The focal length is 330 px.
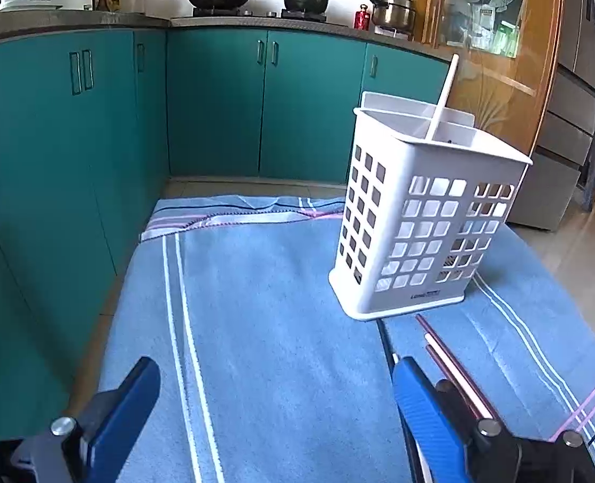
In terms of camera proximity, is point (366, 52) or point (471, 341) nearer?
point (471, 341)

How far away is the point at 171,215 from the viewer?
0.366 metres

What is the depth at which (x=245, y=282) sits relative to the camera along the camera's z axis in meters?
0.290

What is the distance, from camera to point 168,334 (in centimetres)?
23.3

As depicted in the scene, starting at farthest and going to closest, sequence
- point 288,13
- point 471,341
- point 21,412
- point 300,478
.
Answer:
point 288,13
point 21,412
point 471,341
point 300,478

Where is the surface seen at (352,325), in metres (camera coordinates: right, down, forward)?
(0.046, 0.069, 0.265)

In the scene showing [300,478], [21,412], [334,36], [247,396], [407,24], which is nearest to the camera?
[300,478]

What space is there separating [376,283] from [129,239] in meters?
0.958

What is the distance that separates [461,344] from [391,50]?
138.9 cm

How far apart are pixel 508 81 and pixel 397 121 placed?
1161 mm

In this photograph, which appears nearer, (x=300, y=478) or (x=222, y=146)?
(x=300, y=478)

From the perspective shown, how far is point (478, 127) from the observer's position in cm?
118.4

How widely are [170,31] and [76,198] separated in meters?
0.920

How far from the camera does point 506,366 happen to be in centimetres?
24.0

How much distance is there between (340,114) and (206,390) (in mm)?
1416

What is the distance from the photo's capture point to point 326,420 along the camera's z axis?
0.193 meters

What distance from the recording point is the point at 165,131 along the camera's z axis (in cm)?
132.6

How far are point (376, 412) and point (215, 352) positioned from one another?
0.408 feet

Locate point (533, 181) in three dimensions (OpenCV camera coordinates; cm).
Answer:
(130.9, -36.2, 146.2)

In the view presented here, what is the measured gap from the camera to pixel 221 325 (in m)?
0.247

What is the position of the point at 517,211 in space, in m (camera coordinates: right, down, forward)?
(1.264, -0.200, 1.582)

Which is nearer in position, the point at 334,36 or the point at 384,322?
the point at 384,322

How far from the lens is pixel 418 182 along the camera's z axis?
7.79 inches
